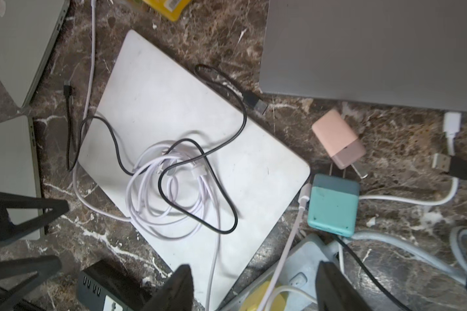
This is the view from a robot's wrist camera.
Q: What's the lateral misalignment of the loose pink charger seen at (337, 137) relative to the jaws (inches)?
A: About 2.7 in to the right, I think.
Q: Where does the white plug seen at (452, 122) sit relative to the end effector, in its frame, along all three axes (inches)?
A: Looks like 6.5 in to the right, 0.9 in up and 4.5 in forward.
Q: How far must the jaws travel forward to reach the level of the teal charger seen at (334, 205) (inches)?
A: Something like 3.8 in.
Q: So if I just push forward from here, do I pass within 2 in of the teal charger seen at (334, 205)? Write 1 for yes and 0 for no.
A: 0
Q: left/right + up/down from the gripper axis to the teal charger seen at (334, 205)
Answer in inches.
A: The in-plane displacement from the gripper axis to the teal charger seen at (334, 205) amounts to 2.8 in to the right and 1.7 in down.
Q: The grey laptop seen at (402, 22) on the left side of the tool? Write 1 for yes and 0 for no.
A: 0
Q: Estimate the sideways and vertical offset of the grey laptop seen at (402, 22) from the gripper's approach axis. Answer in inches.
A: The sideways and vertical offset from the gripper's axis to the grey laptop seen at (402, 22) is 5.0 in to the right and 3.7 in up.
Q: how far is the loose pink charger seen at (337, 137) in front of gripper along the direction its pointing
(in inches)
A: 4.5 in forward.
